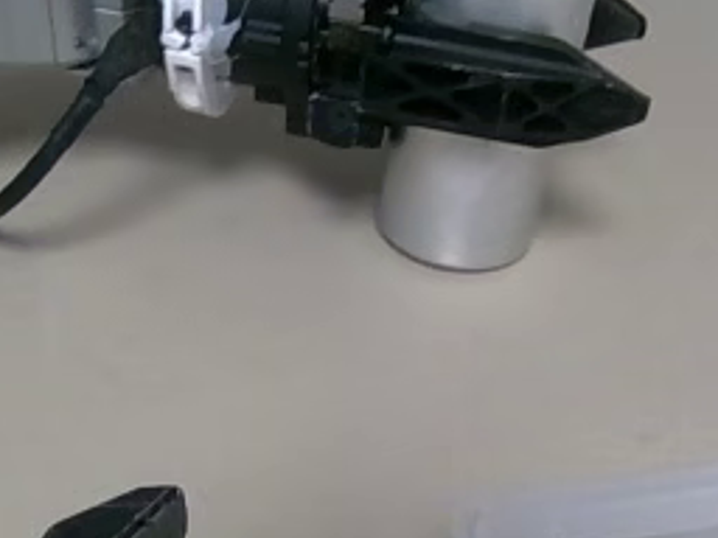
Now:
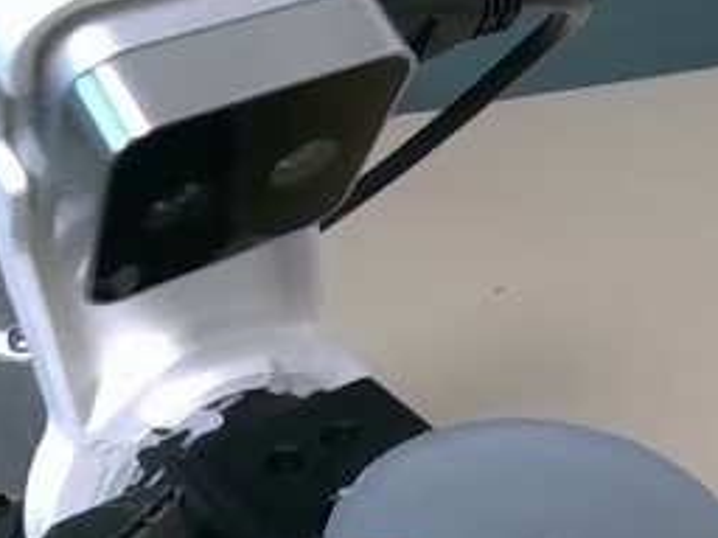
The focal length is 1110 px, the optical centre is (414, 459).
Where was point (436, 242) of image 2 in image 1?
out of view
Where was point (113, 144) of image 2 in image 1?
out of view
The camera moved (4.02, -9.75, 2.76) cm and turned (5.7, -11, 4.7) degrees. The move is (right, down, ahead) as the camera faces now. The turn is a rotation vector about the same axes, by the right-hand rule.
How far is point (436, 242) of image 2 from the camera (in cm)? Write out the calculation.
Match in image 1: out of view, so can't triangulate
Depth ≈ 55.8 cm
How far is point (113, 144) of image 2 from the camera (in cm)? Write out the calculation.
Match in image 1: out of view, so can't triangulate
Depth ≈ 13.2 cm
